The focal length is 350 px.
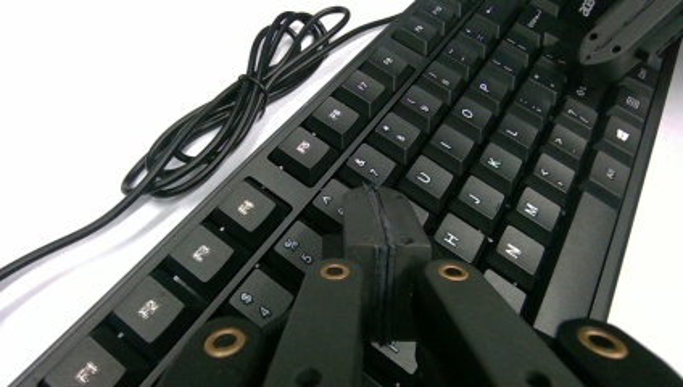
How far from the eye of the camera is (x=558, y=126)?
0.473 ft

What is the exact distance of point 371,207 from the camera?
0.091m

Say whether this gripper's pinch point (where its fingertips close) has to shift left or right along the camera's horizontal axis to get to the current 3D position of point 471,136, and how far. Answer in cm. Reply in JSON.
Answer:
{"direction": "right", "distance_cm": 4.1}

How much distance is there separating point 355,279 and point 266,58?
125 millimetres

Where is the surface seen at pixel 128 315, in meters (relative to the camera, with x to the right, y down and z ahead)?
(-0.056, 0.032, 0.092)

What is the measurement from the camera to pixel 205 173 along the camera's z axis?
0.130 metres

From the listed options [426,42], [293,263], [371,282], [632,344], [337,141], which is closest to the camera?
[632,344]

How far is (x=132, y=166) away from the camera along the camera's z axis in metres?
0.133

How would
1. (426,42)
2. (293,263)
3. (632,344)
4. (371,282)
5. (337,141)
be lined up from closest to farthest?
(632,344)
(371,282)
(293,263)
(337,141)
(426,42)

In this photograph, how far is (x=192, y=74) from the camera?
163 millimetres

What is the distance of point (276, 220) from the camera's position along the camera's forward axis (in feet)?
0.364

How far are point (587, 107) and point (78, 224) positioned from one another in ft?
0.689

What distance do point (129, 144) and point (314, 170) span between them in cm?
8.1

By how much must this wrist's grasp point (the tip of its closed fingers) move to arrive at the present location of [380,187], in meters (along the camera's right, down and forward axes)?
(0.004, -0.009, 0.004)

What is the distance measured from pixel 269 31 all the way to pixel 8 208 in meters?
0.124

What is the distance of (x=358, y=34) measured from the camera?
18.5 cm

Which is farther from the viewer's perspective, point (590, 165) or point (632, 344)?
point (590, 165)

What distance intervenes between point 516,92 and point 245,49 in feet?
0.430

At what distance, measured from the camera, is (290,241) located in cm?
10.6

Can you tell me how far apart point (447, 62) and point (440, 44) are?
0.63 inches

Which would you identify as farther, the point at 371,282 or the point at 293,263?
the point at 293,263

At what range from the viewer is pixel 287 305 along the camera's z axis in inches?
3.84

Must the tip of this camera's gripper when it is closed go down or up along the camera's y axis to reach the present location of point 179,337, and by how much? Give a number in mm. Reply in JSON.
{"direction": "down", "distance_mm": 32}

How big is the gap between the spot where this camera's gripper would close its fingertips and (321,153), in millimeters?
28

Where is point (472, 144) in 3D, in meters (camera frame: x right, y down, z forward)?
(0.050, -0.019, 0.134)

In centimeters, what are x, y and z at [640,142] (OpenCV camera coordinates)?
(13.1, -2.2, 15.3)
